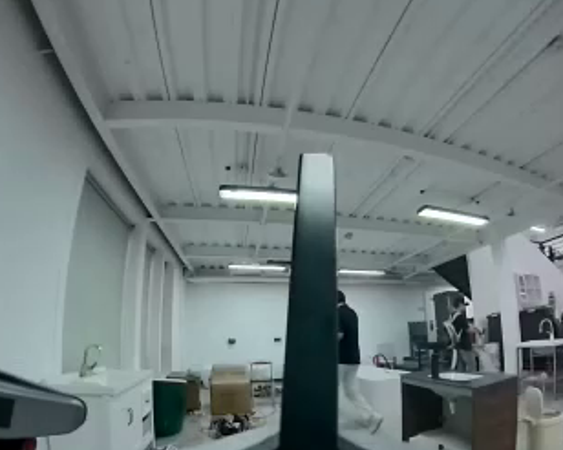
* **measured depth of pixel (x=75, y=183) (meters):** 2.01
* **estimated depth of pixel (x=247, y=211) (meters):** 4.01
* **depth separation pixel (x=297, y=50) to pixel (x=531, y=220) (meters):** 1.66
